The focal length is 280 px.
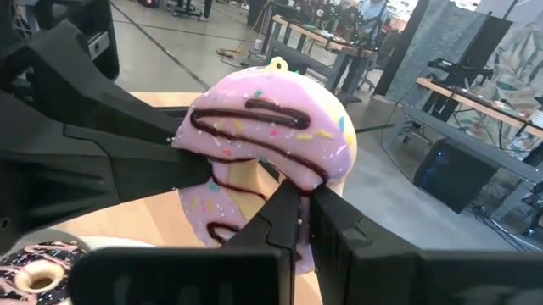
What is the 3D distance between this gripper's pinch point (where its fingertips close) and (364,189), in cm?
219.8

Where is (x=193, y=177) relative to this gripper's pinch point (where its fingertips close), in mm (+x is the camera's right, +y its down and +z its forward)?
(-43, -7, 7)

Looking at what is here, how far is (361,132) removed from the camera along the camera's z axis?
3189mm

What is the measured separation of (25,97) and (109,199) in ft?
0.185

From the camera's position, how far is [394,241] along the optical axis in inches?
2.46

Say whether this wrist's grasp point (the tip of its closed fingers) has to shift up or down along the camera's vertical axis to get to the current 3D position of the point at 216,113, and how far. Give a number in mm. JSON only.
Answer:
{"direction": "up", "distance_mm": 32}

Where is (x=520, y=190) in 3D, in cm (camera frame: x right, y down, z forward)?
(200.6, 32.2, 219.7)

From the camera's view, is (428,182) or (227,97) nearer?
(227,97)

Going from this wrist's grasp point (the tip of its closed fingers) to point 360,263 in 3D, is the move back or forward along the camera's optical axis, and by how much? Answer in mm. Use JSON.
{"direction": "back", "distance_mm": 54}

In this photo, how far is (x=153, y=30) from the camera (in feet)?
13.656

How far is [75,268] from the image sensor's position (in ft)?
0.112

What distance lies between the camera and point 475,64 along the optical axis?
12.575 ft

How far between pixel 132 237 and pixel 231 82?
32.1 cm

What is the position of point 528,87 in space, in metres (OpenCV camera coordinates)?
(3.318, -0.805, 3.530)

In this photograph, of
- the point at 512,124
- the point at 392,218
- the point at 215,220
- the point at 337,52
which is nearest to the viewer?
the point at 215,220

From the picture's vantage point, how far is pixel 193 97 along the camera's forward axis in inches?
28.61

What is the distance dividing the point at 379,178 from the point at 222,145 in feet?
8.157

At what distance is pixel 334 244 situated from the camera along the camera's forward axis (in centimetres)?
6.9

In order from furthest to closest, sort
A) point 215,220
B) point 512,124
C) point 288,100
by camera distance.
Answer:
point 512,124 > point 215,220 > point 288,100

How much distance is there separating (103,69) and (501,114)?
2811mm

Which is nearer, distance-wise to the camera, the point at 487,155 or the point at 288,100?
the point at 288,100

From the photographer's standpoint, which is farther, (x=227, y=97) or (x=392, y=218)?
(x=392, y=218)

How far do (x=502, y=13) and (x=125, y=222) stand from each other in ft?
15.970

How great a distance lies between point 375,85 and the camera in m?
4.507

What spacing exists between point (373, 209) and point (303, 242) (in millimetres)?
2042

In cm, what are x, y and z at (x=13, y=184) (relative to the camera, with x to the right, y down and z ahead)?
(-8.7, 1.2, 9.3)

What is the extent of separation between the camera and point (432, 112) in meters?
2.809
